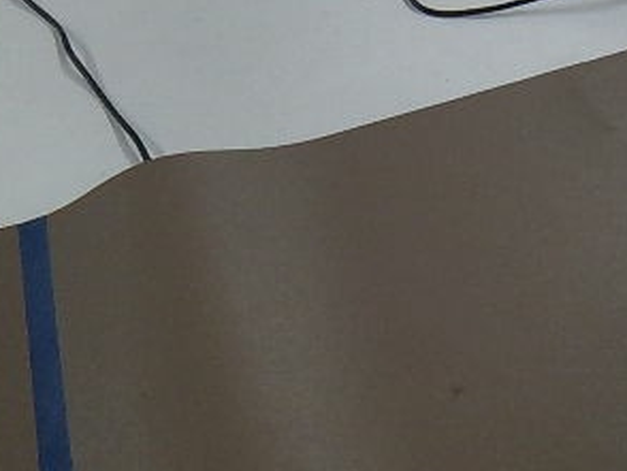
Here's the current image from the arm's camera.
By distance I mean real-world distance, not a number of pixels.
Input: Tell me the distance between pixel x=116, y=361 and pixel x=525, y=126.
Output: roughly 16.1 cm
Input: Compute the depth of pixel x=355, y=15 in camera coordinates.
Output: That's 56.8 cm.
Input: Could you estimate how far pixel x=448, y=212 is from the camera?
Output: Depth: 33.2 cm.
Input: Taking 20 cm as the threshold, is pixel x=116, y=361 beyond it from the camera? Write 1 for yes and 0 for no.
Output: 1
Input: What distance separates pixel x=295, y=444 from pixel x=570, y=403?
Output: Close to 8.1 cm.
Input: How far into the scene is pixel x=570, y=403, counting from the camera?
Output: That's 28.0 cm.
